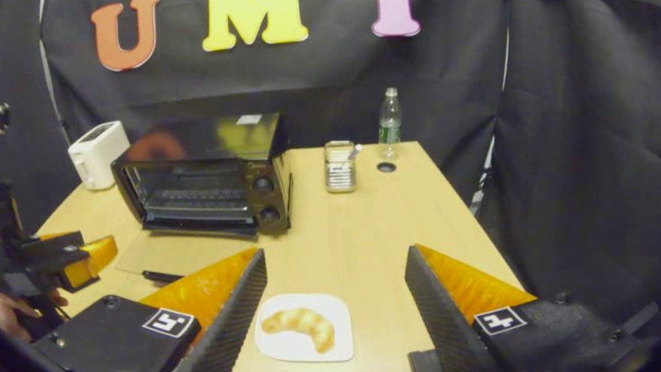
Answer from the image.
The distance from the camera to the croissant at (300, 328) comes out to 376mm.
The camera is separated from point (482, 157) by 1072mm.
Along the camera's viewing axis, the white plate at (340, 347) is 344mm out.
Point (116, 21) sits 597mm from the camera.
